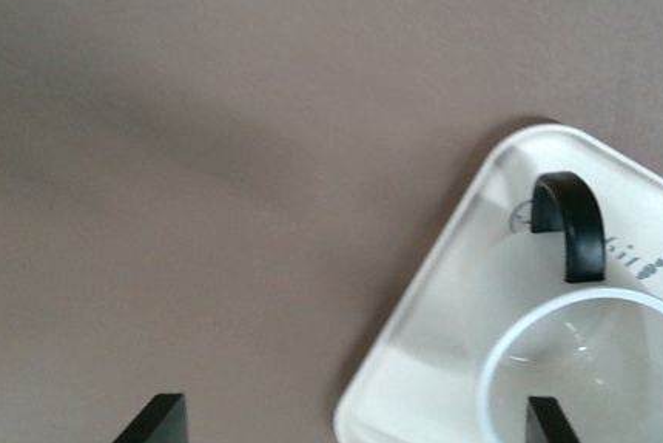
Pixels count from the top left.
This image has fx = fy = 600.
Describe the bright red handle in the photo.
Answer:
The handle is black, not red, and it has a curved shape.
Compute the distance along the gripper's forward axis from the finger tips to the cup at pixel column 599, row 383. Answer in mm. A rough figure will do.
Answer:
The axial distance from the jaws to the cup at pixel column 599, row 383 is 125 mm.
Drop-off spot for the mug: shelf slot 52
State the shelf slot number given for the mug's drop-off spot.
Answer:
Shelf slot 52
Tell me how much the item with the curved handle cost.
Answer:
Can't tell from the photo.
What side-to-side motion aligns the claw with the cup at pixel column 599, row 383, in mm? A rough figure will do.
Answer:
Relative to the jaws, the side-to-side position of the cup at pixel column 599, row 383 is 111 mm to the right.
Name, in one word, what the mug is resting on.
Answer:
Tray
